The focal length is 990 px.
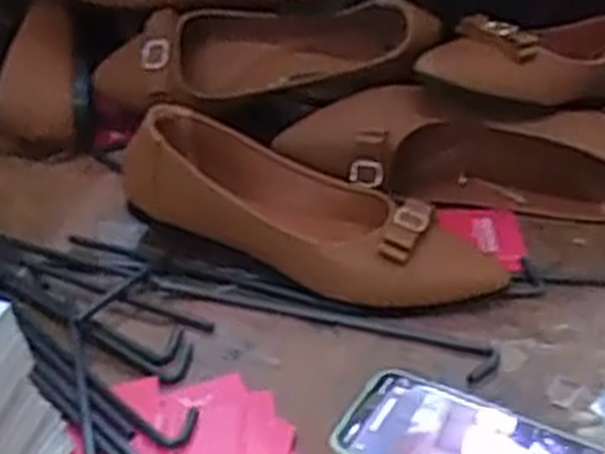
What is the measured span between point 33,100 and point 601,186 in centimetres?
41.1

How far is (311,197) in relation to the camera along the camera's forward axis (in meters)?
0.67

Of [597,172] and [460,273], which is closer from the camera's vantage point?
[460,273]

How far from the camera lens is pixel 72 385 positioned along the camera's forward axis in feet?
1.86

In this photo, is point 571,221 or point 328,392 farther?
point 571,221

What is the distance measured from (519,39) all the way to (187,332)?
298mm

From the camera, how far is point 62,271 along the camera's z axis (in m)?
0.65

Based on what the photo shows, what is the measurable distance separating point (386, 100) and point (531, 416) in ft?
0.82

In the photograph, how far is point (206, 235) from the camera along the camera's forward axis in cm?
65.0

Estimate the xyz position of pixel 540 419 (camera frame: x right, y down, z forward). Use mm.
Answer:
(132, 107, 547)

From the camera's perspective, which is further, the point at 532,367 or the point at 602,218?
the point at 602,218

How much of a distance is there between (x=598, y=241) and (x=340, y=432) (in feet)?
0.93

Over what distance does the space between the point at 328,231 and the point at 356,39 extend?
14.9 centimetres

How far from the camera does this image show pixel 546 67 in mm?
695

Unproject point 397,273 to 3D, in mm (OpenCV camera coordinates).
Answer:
(59, 29, 612)

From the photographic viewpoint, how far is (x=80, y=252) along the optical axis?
0.67m

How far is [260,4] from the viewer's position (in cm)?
72.6

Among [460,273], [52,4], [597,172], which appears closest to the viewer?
[460,273]

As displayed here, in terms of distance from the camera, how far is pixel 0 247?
0.67m

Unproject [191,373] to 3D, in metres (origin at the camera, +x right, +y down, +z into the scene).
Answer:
(-0.065, 0.085, 0.575)

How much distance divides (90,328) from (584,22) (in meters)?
0.47

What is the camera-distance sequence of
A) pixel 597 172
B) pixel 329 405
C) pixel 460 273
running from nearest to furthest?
pixel 329 405 → pixel 460 273 → pixel 597 172

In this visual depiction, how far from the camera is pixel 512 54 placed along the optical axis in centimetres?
68.0
